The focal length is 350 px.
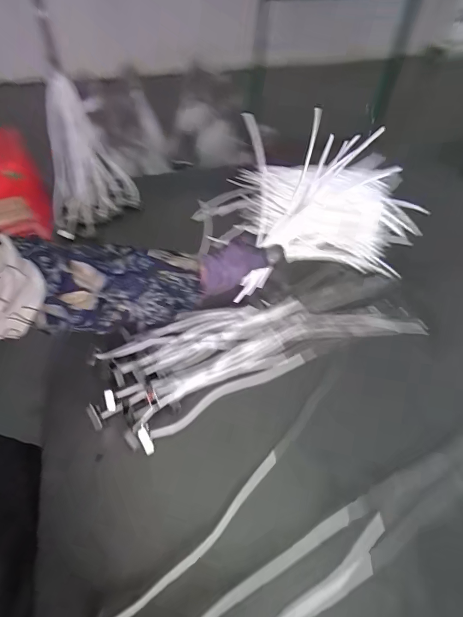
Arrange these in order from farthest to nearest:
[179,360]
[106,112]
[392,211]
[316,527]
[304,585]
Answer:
[106,112] > [392,211] > [179,360] > [316,527] > [304,585]

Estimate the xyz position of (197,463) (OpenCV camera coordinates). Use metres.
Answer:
(-0.045, 0.208, 0.469)

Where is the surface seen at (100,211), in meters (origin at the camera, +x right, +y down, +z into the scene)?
(-0.282, -0.210, 0.752)

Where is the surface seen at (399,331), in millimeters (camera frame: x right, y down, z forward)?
(282, 39, 584)

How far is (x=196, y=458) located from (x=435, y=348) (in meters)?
0.416

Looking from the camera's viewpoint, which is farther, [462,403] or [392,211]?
[392,211]

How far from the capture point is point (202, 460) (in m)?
0.471

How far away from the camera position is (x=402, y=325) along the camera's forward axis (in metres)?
0.589

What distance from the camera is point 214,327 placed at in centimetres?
56.7

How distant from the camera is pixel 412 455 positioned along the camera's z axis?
0.464m

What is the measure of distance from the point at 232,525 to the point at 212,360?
21.6 cm

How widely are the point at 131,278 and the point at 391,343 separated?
0.423m

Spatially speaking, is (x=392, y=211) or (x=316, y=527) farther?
(x=392, y=211)

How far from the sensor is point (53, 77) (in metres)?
0.580

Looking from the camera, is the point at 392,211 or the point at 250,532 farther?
the point at 392,211

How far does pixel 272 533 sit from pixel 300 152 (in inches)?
46.43

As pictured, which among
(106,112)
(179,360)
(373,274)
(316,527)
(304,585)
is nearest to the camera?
(304,585)

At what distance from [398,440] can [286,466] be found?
0.158m

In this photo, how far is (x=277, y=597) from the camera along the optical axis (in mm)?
372

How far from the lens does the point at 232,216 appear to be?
75.6 centimetres

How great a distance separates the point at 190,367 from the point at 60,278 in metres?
0.226

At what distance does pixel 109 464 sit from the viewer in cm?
46.2

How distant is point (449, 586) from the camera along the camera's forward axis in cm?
39.4
